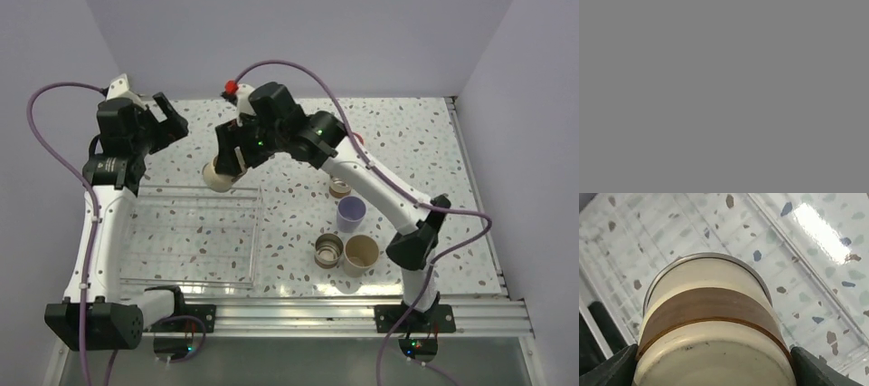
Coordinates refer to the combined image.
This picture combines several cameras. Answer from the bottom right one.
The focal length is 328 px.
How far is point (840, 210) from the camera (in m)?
0.416
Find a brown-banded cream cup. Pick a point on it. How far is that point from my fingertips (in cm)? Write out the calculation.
Where the fingertips would meet: at (716, 354), depth ≈ 14.9 cm
Brown-banded cream cup: at (712, 361), depth ≈ 11.3 cm
Forward = object depth - fingertip depth = 11.3 - 14.9 = -3.6 cm
Right of the fingertips ≈ -0.1 cm
Down from the fingertips ≈ -0.2 cm
Straight-line distance = √(forward² + right² + down²) = √((-3.6)² + (-0.1)² + (-0.2)²) = 3.6 cm
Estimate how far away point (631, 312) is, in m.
0.529
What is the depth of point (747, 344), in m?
0.113
